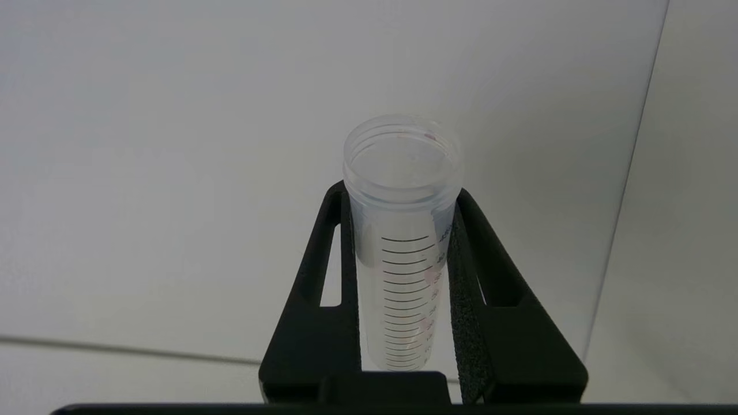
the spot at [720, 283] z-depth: 251 millimetres
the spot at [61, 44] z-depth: 258 millimetres
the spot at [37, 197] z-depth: 289 millimetres
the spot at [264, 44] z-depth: 253 millimetres
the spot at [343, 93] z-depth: 268 millimetres
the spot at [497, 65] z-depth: 291 millimetres
